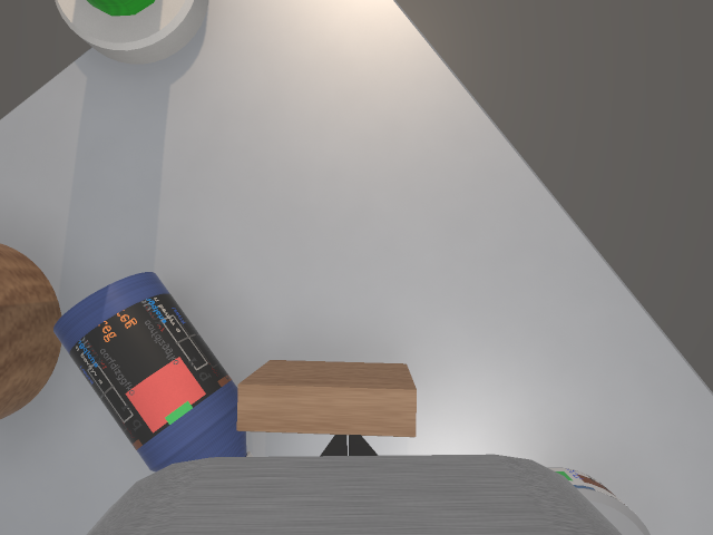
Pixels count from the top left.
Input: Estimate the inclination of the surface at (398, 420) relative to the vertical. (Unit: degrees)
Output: 90°
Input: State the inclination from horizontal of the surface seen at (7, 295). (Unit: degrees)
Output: 86°
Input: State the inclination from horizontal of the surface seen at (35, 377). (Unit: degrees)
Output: 86°
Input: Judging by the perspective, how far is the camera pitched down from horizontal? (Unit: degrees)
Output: 87°
